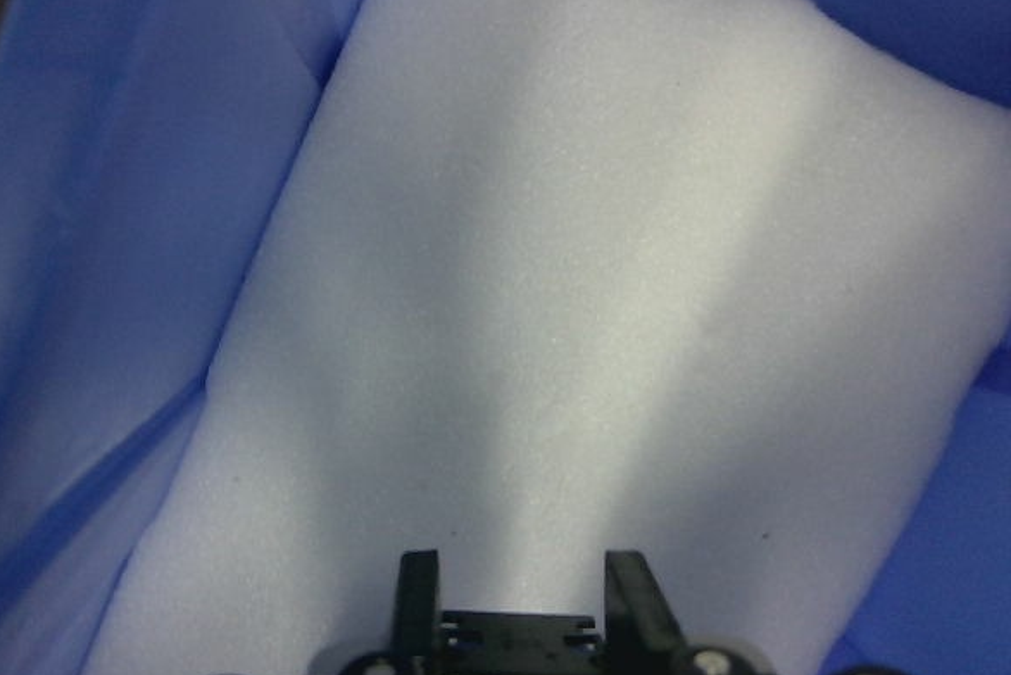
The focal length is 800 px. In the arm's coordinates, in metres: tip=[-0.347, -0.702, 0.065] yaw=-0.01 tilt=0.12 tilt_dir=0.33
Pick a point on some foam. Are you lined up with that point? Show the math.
Foam: pixel (634, 259)
Spot straight below the gripper: (521, 599)
Gap right in the picture ≈ 0.033 m
Gap up in the picture ≈ 0.067 m
Picture right, in the arm's axes = (cos(yaw), sin(yaw)) = (cos(-0.01), sin(-0.01)) = (1.000, -0.010)
Picture up, in the arm's axes = (-sin(yaw), cos(yaw)) = (0.010, 1.000)
Move = gap right · picture right + gap up · picture up = 0.033 · (1.000, -0.010) + 0.067 · (0.010, 1.000) = (0.034, 0.067) m
Goal = tip + move = (-0.347, -0.702) + (0.034, 0.067) = (-0.313, -0.635) m
Length of the move = √(0.034² + 0.067²) = 0.075 m
Lined up (within 0.02 m)? 0.075 ≥ 0.02, so no
